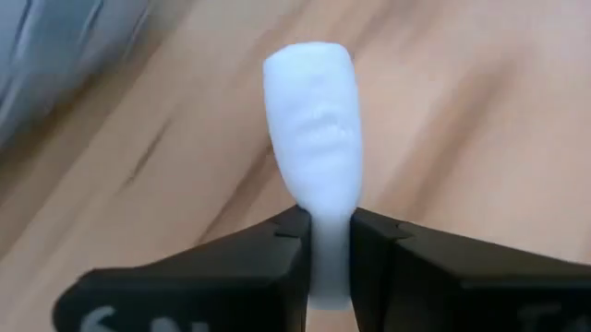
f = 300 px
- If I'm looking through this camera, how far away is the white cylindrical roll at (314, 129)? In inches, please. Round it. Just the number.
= 3
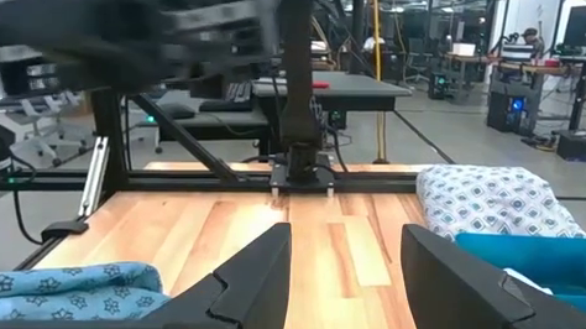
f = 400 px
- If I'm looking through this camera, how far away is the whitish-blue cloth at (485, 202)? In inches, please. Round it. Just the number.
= 23
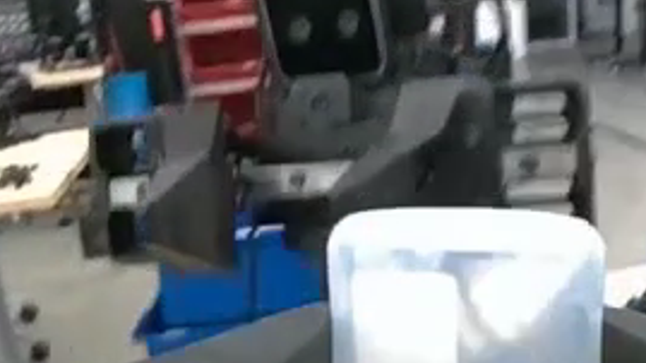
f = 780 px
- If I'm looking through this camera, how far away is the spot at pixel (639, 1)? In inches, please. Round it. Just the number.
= 180
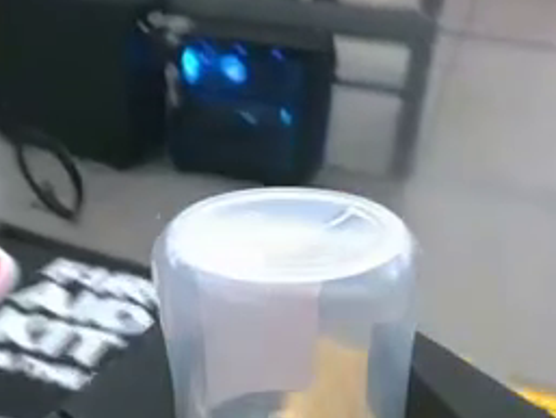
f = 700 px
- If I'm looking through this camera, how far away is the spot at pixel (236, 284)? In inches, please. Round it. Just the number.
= 3
